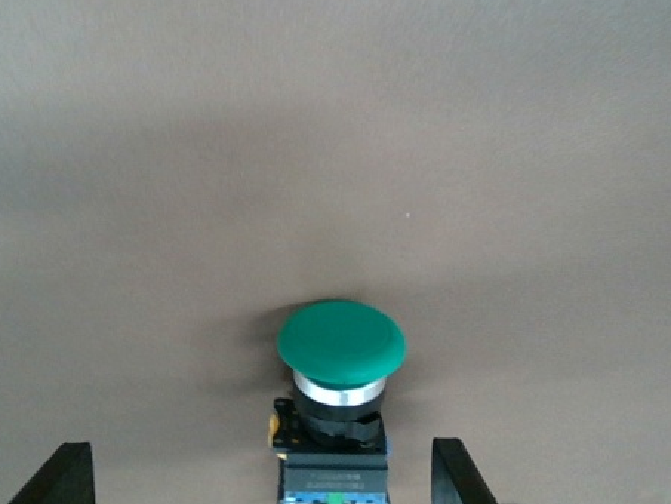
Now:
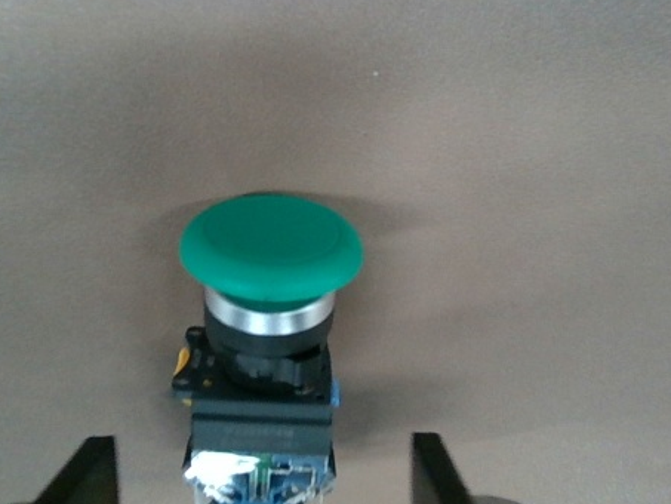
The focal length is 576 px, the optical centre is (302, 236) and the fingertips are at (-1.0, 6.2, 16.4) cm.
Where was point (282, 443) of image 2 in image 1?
[352, 484]
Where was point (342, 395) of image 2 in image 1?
[390, 447]
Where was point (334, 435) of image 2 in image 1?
[389, 476]
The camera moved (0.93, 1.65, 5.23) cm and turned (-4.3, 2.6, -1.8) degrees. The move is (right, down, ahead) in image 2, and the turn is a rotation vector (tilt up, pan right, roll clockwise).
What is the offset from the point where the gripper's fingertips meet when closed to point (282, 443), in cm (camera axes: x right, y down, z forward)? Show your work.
Same point in image 1: (352, 484)
Lens distortion: small
Without the rotation = (352, 484) rotated by (4.3, -2.6, 1.8) degrees = (318, 435)
Disparity in x = 318 - 282 = 36 px
Pixels from centre = 318 - 302 = 16 px
Depth = (focal length · move right - pixels from centre · move ahead) / disparity = (576 · 0.93 - 16 · 5.23) / 36 = (535.68 - 83.68) / 36 = 452 / 36 = 12.6 cm
Right of the camera = (x - centre x) · depth / focal length = (282 - 302) · 12.6 / 576 = -0.4 cm
Down from the camera = (y - centre y) · depth / focal length = (443 - 236) · 12.6 / 576 = 4.5 cm
From the fingertips = (right, down, depth) - fingertips = (-0.4, 4.5, 12.6) - (-1.0, 6.2, 16.4) = (0.6, -1.7, -3.8) cm
Between the fingers? no
